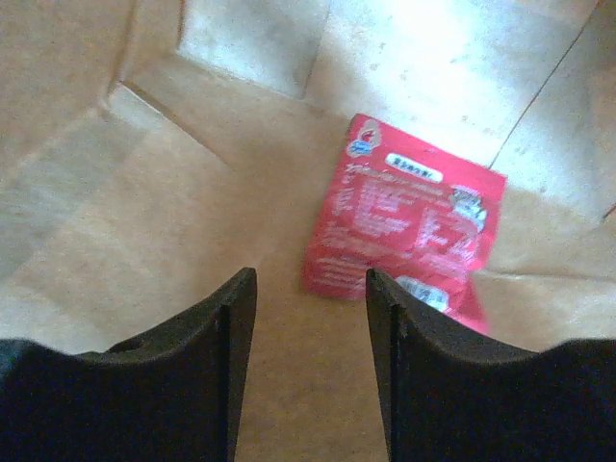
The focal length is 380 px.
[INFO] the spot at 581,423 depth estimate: 36mm.
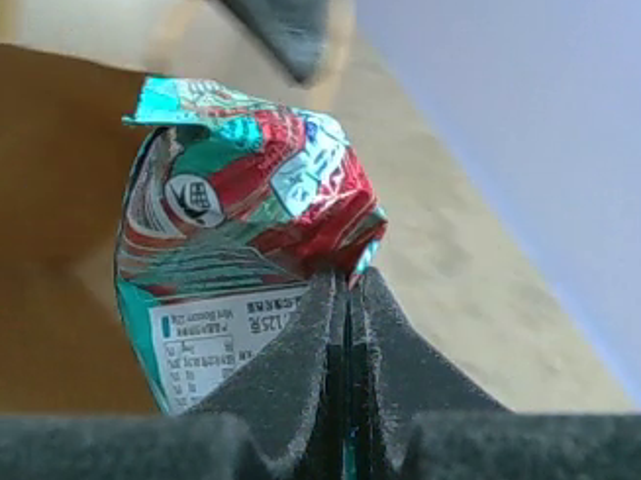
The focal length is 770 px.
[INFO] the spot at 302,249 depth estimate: 144mm.
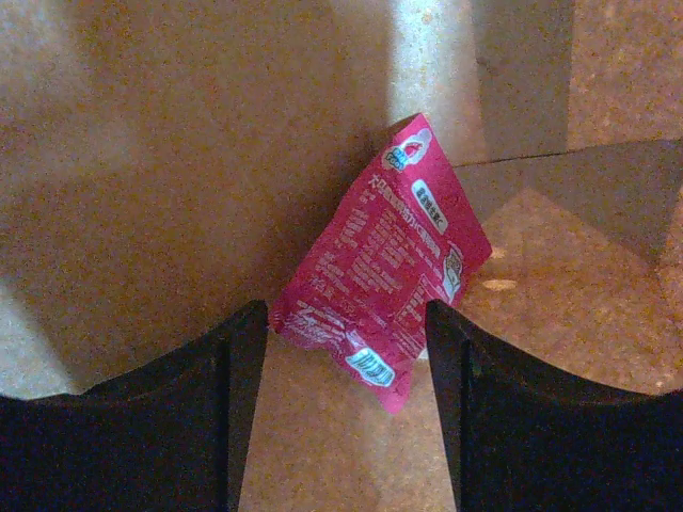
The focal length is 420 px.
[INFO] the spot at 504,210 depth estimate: 176mm.
